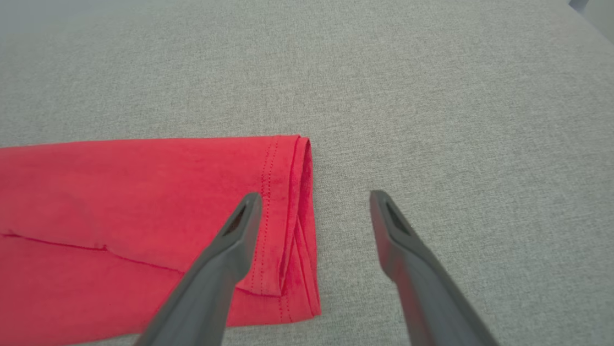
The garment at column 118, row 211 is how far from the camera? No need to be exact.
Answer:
The depth is 7 inches.
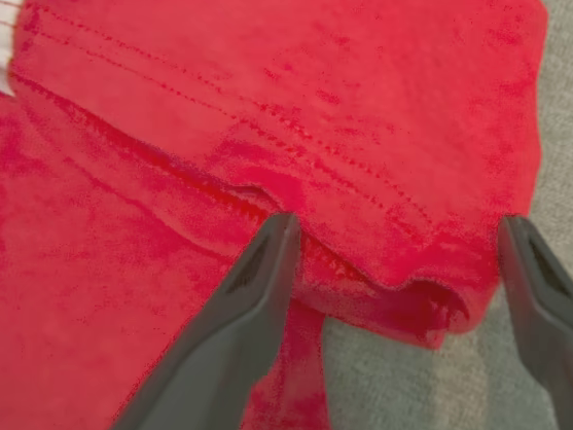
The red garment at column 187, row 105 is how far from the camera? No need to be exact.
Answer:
The depth is 4 inches.
